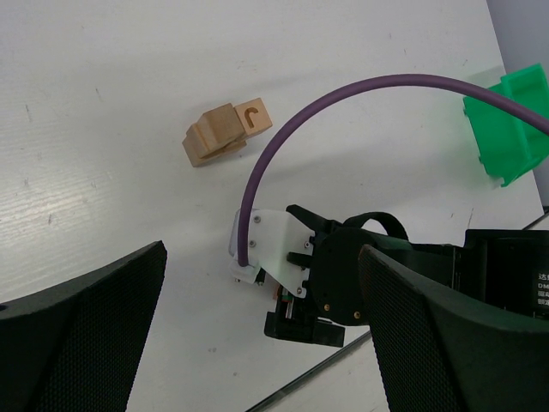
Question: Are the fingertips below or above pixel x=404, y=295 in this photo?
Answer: The fingertips appear above pixel x=404, y=295 in the photo.

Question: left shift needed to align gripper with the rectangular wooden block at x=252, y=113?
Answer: yes

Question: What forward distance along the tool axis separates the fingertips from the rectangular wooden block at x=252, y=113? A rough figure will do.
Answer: Close to 7 in.

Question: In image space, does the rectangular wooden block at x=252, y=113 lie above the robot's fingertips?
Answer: Yes.

